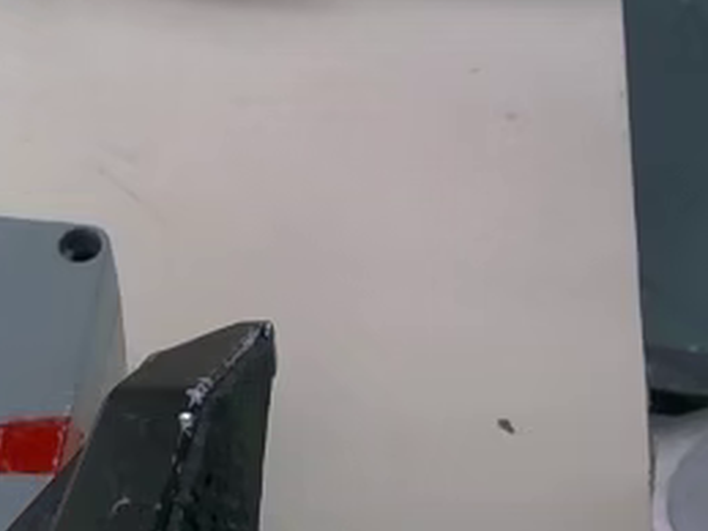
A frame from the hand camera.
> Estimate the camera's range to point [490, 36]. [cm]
31.9 cm
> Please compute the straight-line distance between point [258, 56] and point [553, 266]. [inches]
4.0 in
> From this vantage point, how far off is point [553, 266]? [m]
0.272 m
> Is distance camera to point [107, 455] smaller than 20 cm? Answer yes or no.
Yes
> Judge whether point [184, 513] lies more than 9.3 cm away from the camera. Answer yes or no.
No
